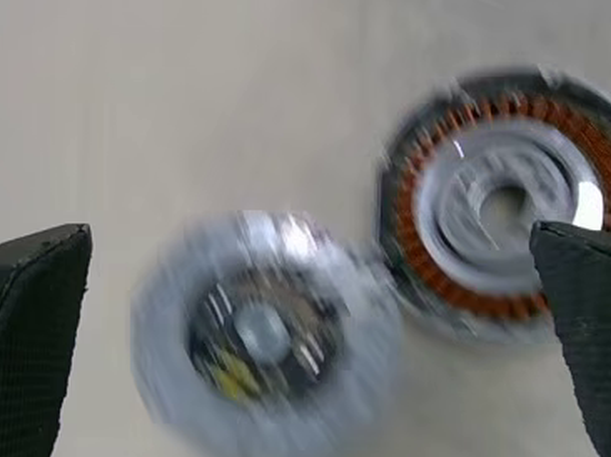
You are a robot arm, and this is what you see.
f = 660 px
Quick one: depth of the point at x=0, y=351, in inches? Tell me briefly. Answer: From where the picture was taken, the point at x=0, y=351 is about 2.6 in away.
the point at x=538, y=239 further than 2 in from cam
Answer yes or no. Answer: yes
camera to the point at x=212, y=399 distance pls
(in inches) Tell me briefly. Answer: Seen from the camera, the point at x=212, y=399 lies at a depth of 8.8 in.
